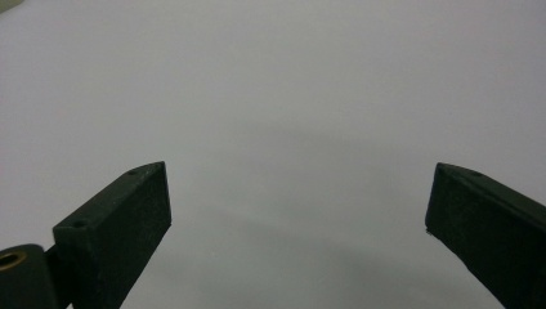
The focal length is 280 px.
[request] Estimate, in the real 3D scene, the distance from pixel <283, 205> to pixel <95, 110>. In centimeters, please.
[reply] 14.3 cm
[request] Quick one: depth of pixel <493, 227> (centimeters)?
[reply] 7.1 cm
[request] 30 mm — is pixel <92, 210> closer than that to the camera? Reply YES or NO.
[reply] NO
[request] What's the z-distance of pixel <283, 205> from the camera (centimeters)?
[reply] 14.0 cm
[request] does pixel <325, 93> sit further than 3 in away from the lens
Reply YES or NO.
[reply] YES
